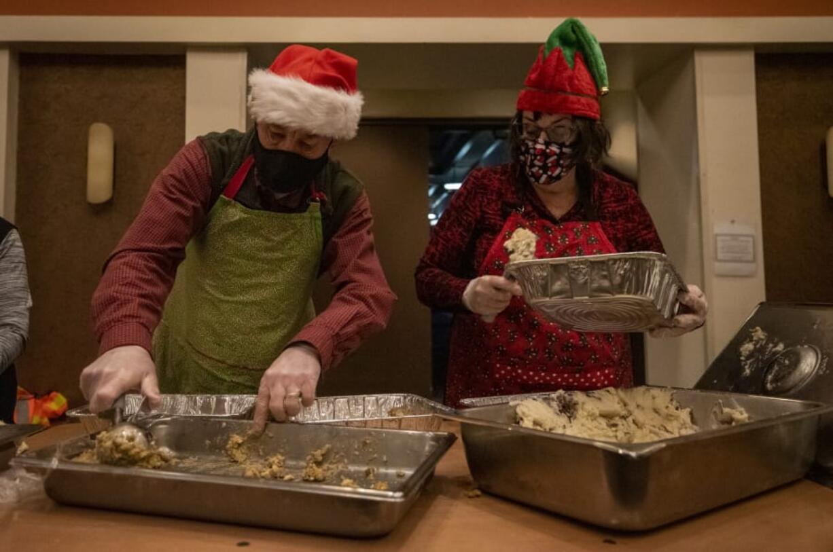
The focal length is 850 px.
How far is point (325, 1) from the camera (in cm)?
234.6
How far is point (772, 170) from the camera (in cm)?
247.6
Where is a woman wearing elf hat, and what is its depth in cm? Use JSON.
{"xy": [559, 225], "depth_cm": 187.6}
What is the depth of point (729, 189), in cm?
241.3
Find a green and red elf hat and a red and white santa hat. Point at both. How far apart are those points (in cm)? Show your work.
Green and red elf hat: pixel (566, 74), depth ≈ 178.2 cm
Red and white santa hat: pixel (308, 92), depth ≈ 162.1 cm
Difference across the image ≈ 52.4 cm
Depth difference = 178.2 − 162.1 = 16.1 cm
Total distance = √(difference across the image² + depth difference²) = √(52.4² + 16.1²) = 54.8 cm
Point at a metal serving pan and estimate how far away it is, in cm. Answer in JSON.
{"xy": [255, 495], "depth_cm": 117.1}
